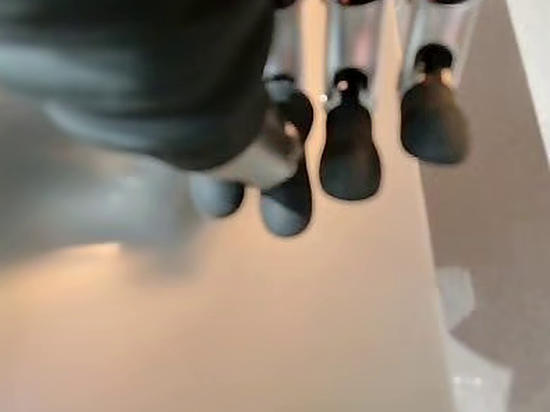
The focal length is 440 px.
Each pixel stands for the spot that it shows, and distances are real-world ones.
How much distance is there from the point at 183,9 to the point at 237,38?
10 millimetres

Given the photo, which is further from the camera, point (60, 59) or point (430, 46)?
point (430, 46)

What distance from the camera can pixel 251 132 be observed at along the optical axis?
8.0cm

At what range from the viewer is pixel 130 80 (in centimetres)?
6.1

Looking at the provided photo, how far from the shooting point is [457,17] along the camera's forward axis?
0.383 feet

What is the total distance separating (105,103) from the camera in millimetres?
64

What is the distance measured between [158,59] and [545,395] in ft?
2.442

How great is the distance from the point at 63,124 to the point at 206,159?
23 millimetres

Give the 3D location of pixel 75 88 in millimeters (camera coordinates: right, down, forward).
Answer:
(-28, -16, 62)

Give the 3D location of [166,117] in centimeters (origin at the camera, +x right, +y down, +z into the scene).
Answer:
(-1.7, -1.4, 6.9)

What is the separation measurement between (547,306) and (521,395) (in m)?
0.135

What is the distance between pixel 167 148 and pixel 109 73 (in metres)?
0.017

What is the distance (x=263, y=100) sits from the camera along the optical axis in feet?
0.264

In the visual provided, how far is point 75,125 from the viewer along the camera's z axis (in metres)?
0.069

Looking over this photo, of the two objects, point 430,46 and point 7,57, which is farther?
point 430,46

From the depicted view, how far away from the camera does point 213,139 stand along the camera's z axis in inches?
2.95

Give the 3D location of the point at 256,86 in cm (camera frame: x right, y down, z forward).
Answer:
(-0.3, -2.0, 7.5)

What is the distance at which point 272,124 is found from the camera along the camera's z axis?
0.088 m

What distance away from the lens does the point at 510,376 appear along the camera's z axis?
0.648 m
